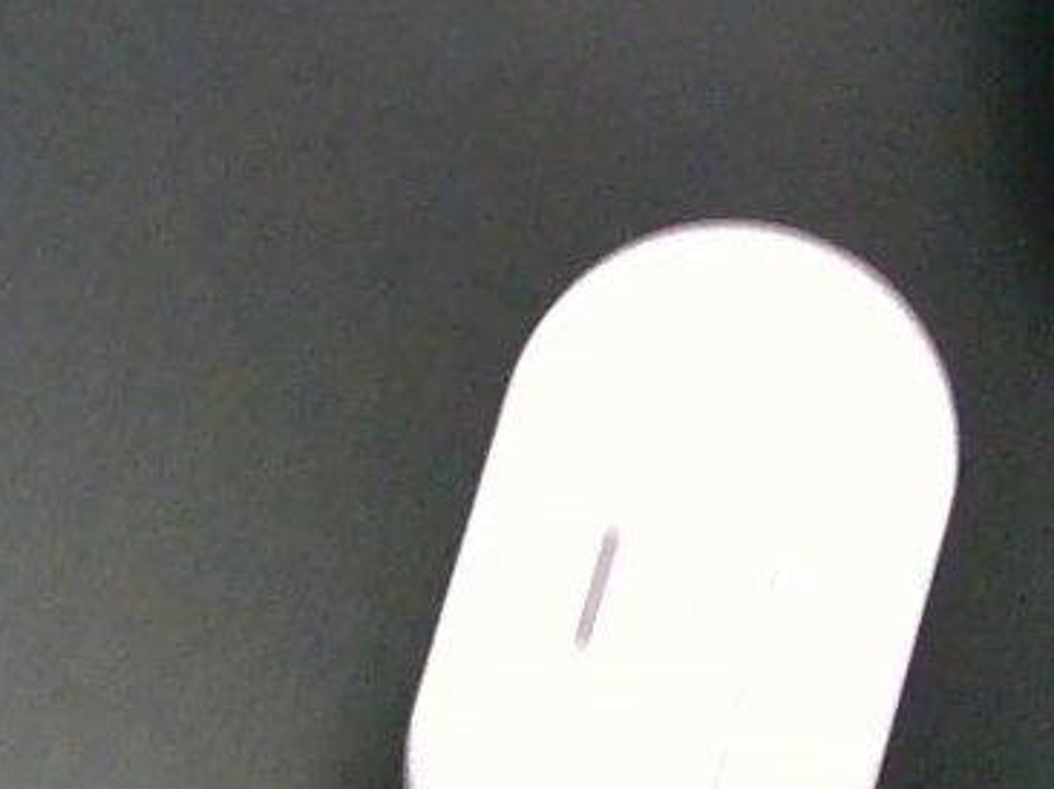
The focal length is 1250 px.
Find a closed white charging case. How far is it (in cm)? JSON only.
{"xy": [686, 614], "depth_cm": 10.2}
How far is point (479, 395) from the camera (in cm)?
12.5
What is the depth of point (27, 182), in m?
0.129
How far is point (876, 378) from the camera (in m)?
0.105
